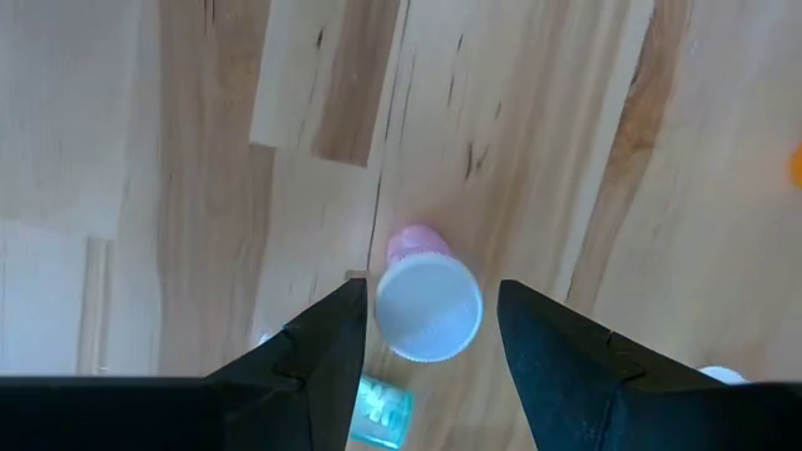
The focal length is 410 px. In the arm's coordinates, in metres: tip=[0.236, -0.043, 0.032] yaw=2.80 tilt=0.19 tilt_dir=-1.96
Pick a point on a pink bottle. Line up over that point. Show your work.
Pink bottle: pixel (426, 301)
Spot straight below the gripper: (441, 299)
Gap right in the picture ≈ -0.005 m
Gap up in the picture ≈ 0.004 m
Picture right, in the arm's axes = (cos(yaw), sin(yaw)) = (cos(2.80), sin(2.80)) = (-0.942, 0.335)
Picture up, in the arm's axes = (-sin(yaw), cos(yaw)) = (-0.335, -0.942)
Move = gap right · picture right + gap up · picture up = -0.005 · (-0.942, 0.335) + 0.004 · (-0.335, -0.942) = (0.003, -0.005) m
Target = tip + move = (0.236, -0.043) + (0.003, -0.005) = (0.239, -0.048) m
Length of the move = √(0.003² + (-0.005)²) = 0.006 m
Lined up already (within 0.02 m)? 0.006 < 0.02, so yes
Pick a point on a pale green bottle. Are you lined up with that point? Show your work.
Pale green bottle: pixel (380, 410)
Spot straight below the gripper: (441, 299)
Gap right in the picture ≈ -0.019 m
Gap up in the picture ≈ -0.059 m
Picture right, in the arm's axes = (cos(yaw), sin(yaw)) = (cos(2.80), sin(2.80)) = (-0.942, 0.335)
Picture up, in the arm's axes = (-sin(yaw), cos(yaw)) = (-0.335, -0.942)
Move = gap right · picture right + gap up · picture up = -0.019 · (-0.942, 0.335) + (-0.059) · (-0.335, -0.942) = (0.038, 0.049) m
Target = tip + move = (0.236, -0.043) + (0.038, 0.049) = (0.274, 0.006) m
Length of the move = √(0.038² + 0.049²) = 0.062 m
Lined up (within 0.02 m)? 0.062 ≥ 0.02, so no
